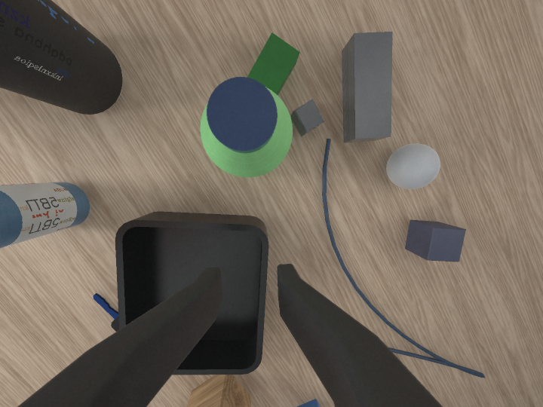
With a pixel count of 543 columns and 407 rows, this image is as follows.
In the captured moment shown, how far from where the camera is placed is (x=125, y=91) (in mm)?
198

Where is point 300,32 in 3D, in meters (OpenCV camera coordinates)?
(0.027, -0.161, 0.199)

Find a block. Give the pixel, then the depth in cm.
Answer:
(307, 117), 18.8 cm

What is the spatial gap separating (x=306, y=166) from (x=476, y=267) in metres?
0.232

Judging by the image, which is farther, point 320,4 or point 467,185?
point 467,185

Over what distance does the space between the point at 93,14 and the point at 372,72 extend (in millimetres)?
250

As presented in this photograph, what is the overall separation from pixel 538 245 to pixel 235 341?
1.199 feet

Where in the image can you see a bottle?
[246,128]

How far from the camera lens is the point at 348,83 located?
0.195 m

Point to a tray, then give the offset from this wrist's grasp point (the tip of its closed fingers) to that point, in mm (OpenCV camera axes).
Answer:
(180, 261), offset (-82, 13, 96)

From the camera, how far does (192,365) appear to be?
0.204 meters

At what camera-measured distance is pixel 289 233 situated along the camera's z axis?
0.227 meters

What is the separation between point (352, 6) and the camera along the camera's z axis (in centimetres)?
19.9

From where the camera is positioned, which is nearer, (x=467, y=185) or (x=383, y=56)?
(x=383, y=56)

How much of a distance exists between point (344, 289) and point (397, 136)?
17.3 cm

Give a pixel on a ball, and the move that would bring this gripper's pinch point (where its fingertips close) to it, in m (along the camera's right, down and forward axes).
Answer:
[413,166], offset (0.136, -0.080, 0.059)

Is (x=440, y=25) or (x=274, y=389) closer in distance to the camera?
(x=440, y=25)

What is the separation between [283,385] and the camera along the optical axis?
0.255 m

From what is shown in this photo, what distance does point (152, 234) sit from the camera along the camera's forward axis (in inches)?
8.49

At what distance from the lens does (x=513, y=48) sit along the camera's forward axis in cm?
21.3

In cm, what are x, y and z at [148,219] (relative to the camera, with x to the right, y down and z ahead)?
(-10.4, 1.4, 18.0)
